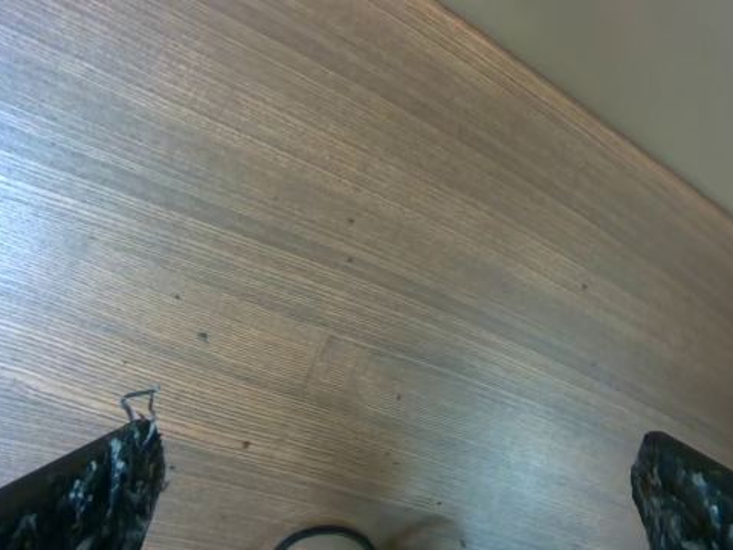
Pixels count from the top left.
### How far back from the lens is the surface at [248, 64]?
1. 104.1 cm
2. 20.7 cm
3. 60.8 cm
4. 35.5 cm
4

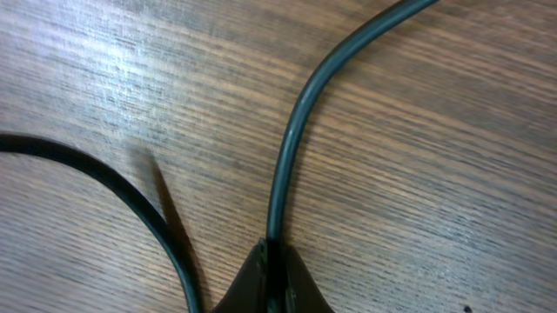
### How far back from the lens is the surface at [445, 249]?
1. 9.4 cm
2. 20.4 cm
1

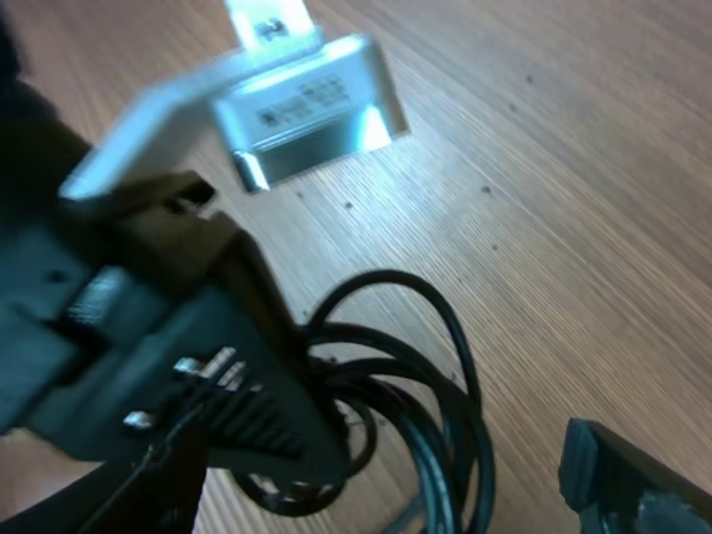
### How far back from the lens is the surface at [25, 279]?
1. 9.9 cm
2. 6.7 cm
1

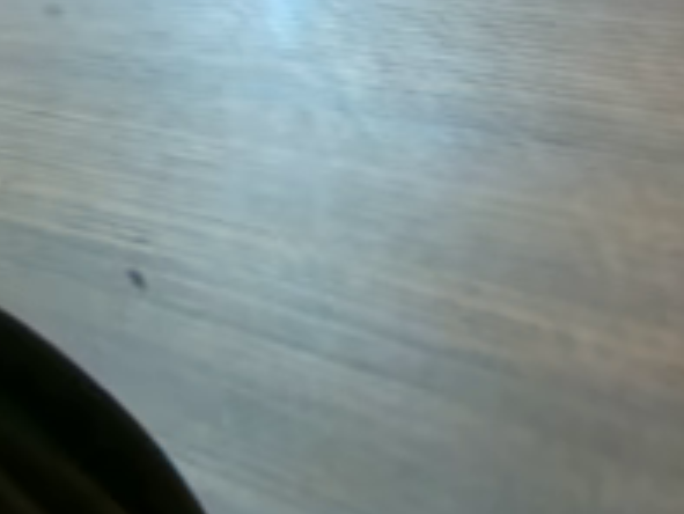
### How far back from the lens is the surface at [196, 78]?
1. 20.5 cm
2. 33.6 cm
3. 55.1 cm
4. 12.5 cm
2

